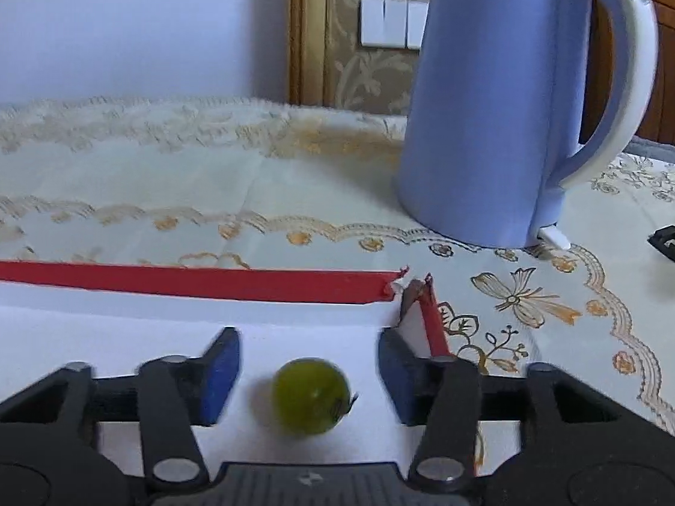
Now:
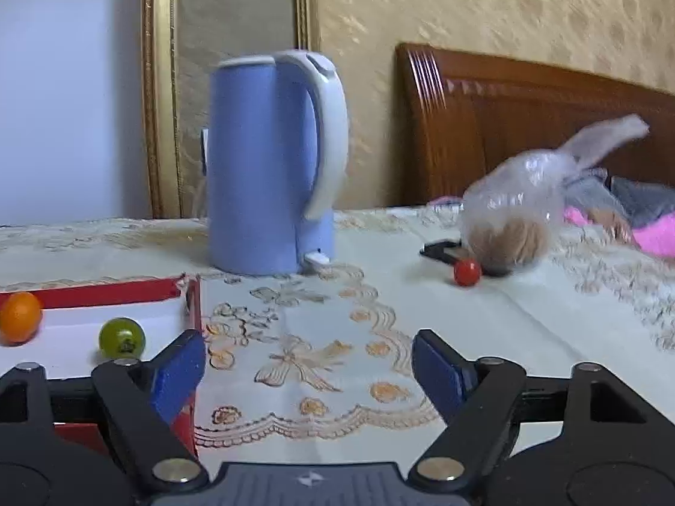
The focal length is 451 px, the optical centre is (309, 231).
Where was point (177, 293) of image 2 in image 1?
[389, 296]
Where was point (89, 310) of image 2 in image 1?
[246, 304]
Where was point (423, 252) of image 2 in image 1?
[653, 242]
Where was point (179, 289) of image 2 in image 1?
[394, 291]
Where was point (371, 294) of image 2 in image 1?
[624, 316]
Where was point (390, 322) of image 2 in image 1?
[657, 382]
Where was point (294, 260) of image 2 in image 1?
[525, 233]
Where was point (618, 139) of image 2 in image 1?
out of view
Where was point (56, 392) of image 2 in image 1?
on the gripper
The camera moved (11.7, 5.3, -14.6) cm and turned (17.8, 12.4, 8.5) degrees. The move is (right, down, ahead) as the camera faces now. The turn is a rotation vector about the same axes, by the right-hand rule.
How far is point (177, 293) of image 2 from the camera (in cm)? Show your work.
Same point in image 1: (389, 296)
Lens distortion: small
Without the rotation = (389, 296) rotated by (-17.8, -12.4, -8.5) degrees = (313, 442)
Parallax in y = 442 − 293 = 149 px
Pixels from centre = 442 − 231 = 211 px
Depth = (focal length × move down − pixels from centre × move ahead) / parallax = (451 × 5.3 − 211 × (-14.6)) / 149 = (2390.3 − (-3080.6)) / 149 = 5470.9 / 149 = 36.7 cm
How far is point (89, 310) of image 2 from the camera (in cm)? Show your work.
Same point in image 1: (246, 304)
Lens distortion: too large to triangulate
Depth by eye ≈ 35.4 cm
